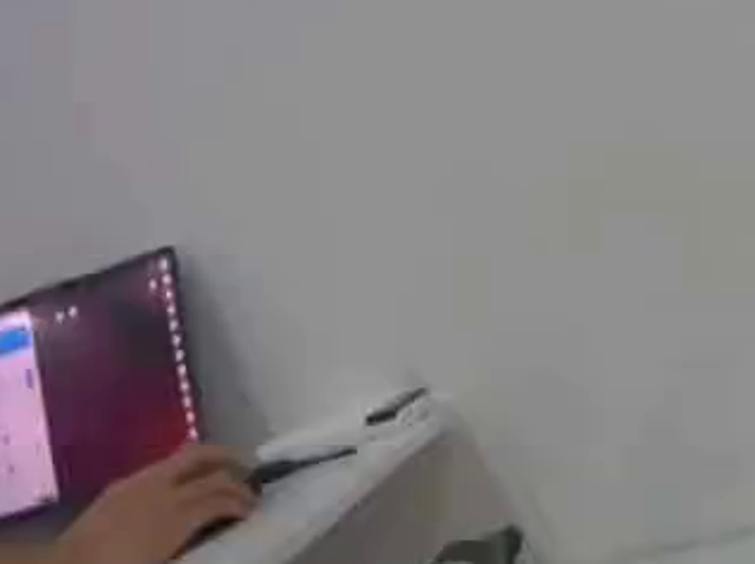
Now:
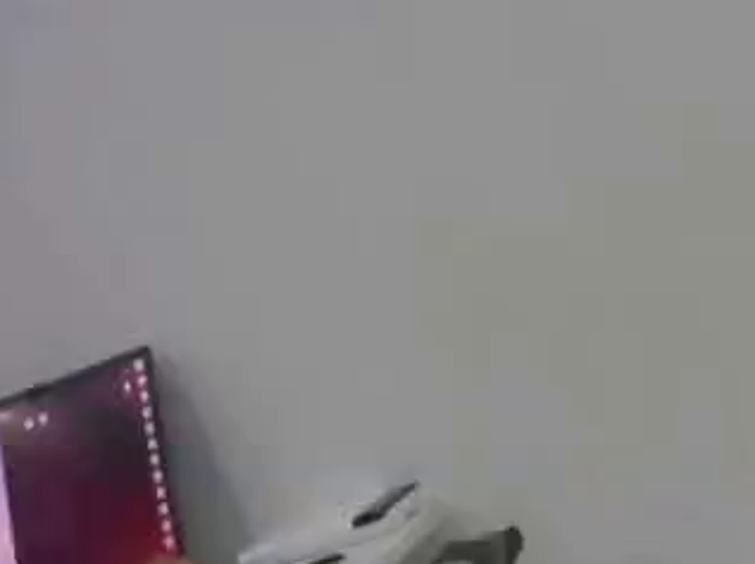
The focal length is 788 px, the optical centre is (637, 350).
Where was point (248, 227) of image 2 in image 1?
[271, 132]
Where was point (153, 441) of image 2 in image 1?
[177, 337]
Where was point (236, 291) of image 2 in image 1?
[258, 195]
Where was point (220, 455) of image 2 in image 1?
[241, 353]
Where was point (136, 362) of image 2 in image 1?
[161, 262]
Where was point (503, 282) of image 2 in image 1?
[517, 195]
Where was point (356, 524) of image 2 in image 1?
[369, 421]
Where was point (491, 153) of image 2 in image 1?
[510, 67]
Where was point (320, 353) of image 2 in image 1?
[338, 258]
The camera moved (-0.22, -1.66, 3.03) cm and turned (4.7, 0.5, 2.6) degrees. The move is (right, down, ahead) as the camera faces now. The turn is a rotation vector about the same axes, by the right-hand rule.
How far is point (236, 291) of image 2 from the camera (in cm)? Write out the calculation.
In image 1: (258, 195)
Lens distortion: small
Without the rotation = (258, 195) rotated by (-4.7, -0.5, -2.6) degrees = (249, 278)
Shift in x = 249 - 236 = 13 px
Pixels from centre = 249 - 637 = -388 px
Depth = (focal length * move right - pixels from centre * move ahead) / shift = (788 * (-0.22) - (-388) * 3.03) / 13 = (-173.36 - (-1175.64)) / 13 = 1002.28 / 13 = 77.1 cm
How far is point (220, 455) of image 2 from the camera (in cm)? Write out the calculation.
In image 1: (241, 353)
Lens distortion: small
Without the rotation = (241, 353) rotated by (-4.7, -0.5, -2.6) degrees = (233, 436)
Shift in y = 436 - 455 = -19 px
Pixels from centre = 436 - 350 = 86 px
Depth = (focal length * move down - pixels from centre * move ahead) / shift = (788 * (-1.66) - 86 * 3.03) / (-19) = (-1308.08 - 260.58) / (-19) = -1568.66 / (-19) = 82.6 cm
